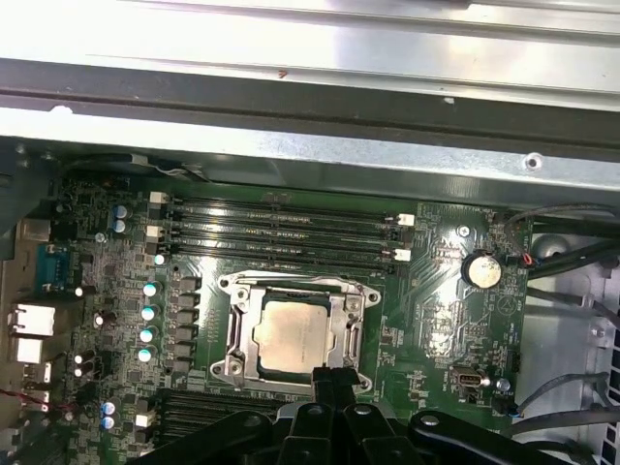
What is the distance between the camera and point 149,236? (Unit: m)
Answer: 0.230 m or so.
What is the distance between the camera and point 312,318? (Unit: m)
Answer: 0.237 m or so.
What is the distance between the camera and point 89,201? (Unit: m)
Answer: 0.247 m or so.
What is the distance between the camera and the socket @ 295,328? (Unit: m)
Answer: 0.238 m or so.
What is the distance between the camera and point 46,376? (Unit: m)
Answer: 0.234 m or so.
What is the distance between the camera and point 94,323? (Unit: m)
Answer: 0.244 m or so.
